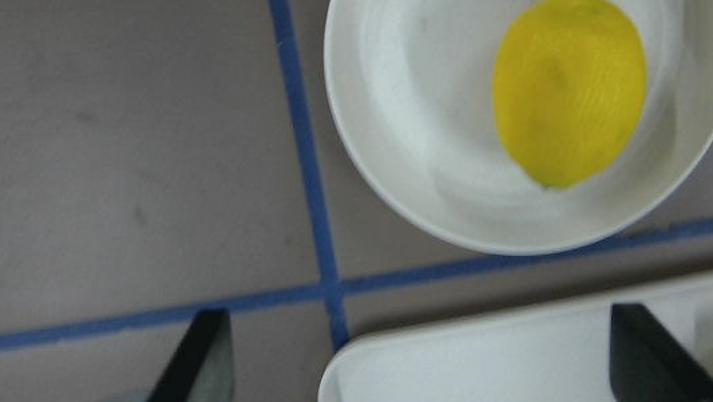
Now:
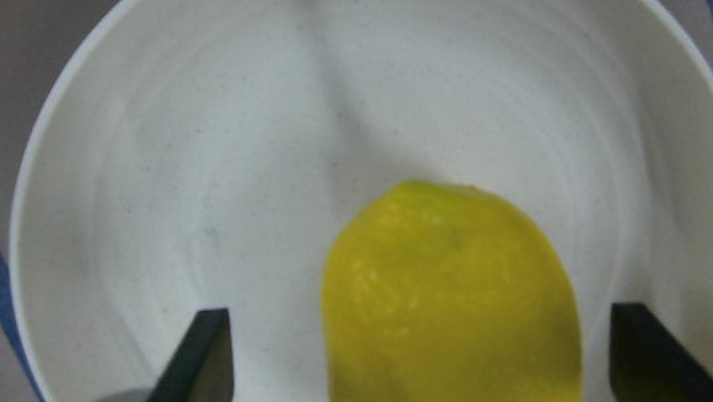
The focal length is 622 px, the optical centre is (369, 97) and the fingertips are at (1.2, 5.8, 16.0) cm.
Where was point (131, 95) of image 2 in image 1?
out of view
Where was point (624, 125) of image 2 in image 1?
out of view
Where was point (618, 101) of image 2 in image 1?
out of view
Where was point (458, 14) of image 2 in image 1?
out of view
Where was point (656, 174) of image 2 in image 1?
[688, 26]
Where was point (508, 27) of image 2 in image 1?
out of view
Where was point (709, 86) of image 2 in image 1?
out of view
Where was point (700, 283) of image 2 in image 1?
[704, 93]
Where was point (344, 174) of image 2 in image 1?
out of view
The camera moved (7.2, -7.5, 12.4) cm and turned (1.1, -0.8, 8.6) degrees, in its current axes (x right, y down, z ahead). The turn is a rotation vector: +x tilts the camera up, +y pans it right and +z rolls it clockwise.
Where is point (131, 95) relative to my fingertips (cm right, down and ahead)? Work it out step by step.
Match in image 1: out of view, so can't triangulate
Estimated depth ≈ 16.8 cm
Right of the camera = (x - centre x) · depth / focal length = (131 - 369) · 16.8 / 622 = -6.4 cm
Down from the camera = (y - centre y) · depth / focal length = (95 - 97) · 16.8 / 622 = -0.1 cm
Offset = (right, down, depth) - fingertips = (-6.4, -0.1, 16.8) - (1.2, 5.8, 16.0) = (-7.6, -5.9, 0.8) cm
Between the fingers? no
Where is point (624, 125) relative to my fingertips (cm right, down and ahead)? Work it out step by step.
Match in image 1: out of view, so can't triangulate
Estimated depth ≈ 17.9 cm
Right of the camera = (x - centre x) · depth / focal length = (624 - 369) · 17.9 / 622 = 7.3 cm
Down from the camera = (y - centre y) · depth / focal length = (125 - 97) · 17.9 / 622 = 0.8 cm
Offset = (right, down, depth) - fingertips = (7.3, 0.8, 17.9) - (1.2, 5.8, 16.0) = (6.1, -5.0, 1.9) cm
Between the fingers? no
